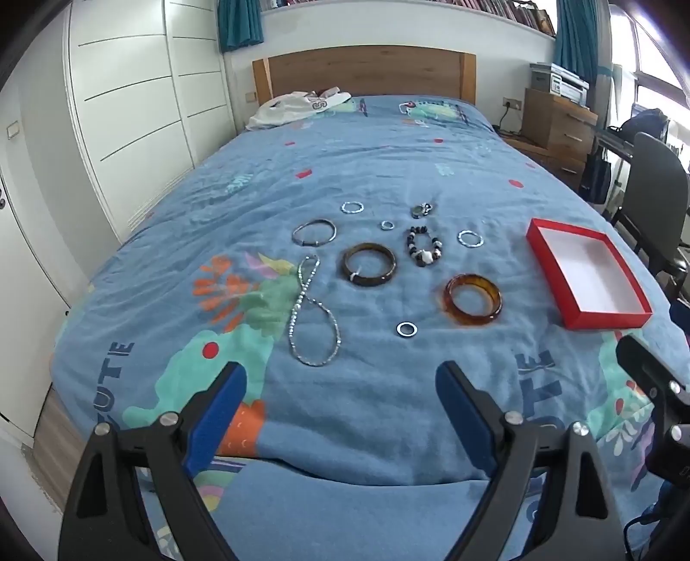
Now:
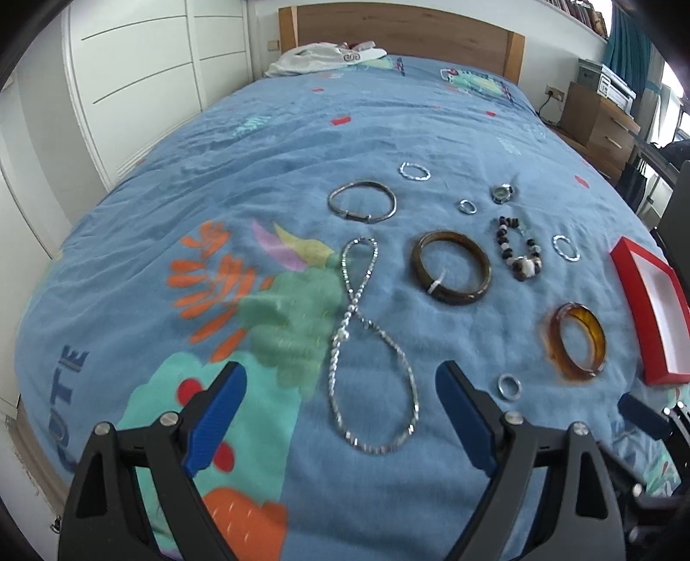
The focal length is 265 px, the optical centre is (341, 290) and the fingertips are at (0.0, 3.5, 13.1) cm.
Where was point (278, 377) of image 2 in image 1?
[262, 332]
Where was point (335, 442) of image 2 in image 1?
[292, 361]
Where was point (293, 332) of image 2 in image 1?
[270, 309]
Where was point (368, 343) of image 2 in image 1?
[312, 310]
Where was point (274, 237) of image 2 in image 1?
[258, 261]
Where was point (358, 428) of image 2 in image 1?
[305, 353]
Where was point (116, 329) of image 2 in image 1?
[157, 325]
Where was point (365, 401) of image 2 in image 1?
[309, 339]
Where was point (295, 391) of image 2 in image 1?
[271, 337]
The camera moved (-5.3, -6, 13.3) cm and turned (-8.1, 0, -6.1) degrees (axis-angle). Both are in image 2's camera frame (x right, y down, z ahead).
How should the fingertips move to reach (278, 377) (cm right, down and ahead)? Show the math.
Match in image 1: (262, 332)
Lens distortion: small
Without the rotation = (262, 332) rotated by (8.1, 0, 6.1) degrees = (261, 286)
Parallax in y = 286 - 377 = -91 px
Pixels from centre = 286 - 290 = -4 px
Depth = (focal length × move down - pixels from centre × move ahead) / parallax = (265 × (-6) - (-4) × 13.3) / (-91) = (-1590 - (-53.2)) / (-91) = -1536.8 / (-91) = 16.9 cm
Right of the camera ≈ -4.3 cm
Down from the camera ≈ 5.9 cm
Offset = (right, down, depth) - fingertips = (-4.3, 5.9, 16.9) - (0.0, 3.5, 13.1) = (-4.3, 2.4, 3.8) cm
Between the fingers? no
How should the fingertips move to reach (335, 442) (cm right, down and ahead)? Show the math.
Match in image 1: (292, 361)
Lens distortion: too large to triangulate
Depth by eye ≈ 13.8 cm
Right of the camera ≈ -0.4 cm
Down from the camera ≈ 9.0 cm
Offset = (right, down, depth) - fingertips = (-0.4, 9.0, 13.8) - (0.0, 3.5, 13.1) = (-0.4, 5.5, 0.7) cm
Between the fingers? no
